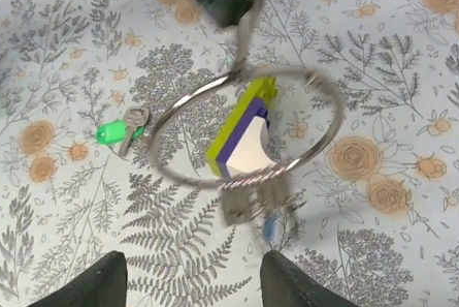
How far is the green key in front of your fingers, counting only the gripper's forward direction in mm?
244 mm
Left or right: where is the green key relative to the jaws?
left
